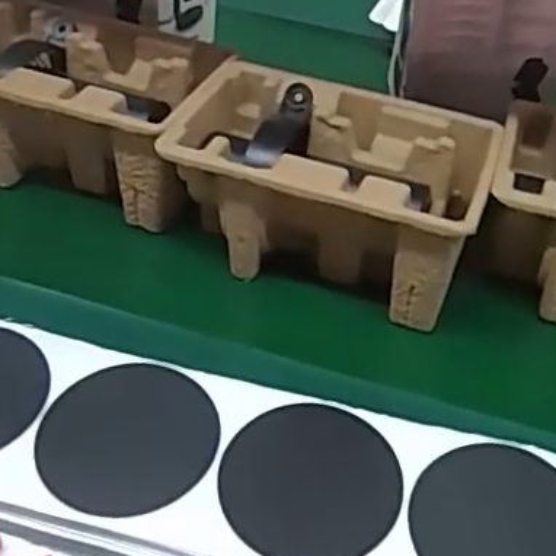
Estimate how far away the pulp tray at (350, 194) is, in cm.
62.7
